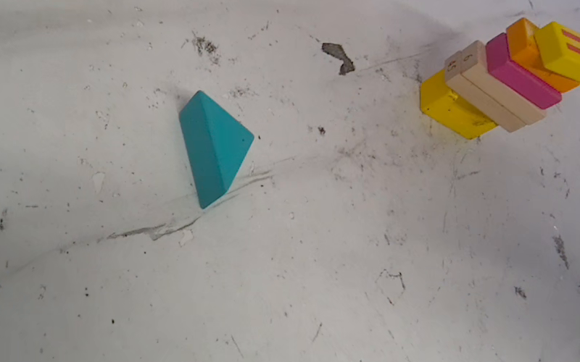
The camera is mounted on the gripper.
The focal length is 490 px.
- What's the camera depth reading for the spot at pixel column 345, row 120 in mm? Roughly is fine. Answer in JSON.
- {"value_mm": 379}
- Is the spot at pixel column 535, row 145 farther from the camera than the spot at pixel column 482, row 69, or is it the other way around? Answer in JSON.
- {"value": "spot at pixel column 535, row 145"}
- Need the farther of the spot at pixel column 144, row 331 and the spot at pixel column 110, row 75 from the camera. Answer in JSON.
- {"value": "spot at pixel column 110, row 75"}
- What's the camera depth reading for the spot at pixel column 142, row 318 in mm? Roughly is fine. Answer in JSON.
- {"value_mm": 234}
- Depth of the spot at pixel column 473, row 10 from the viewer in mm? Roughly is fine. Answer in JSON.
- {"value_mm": 562}
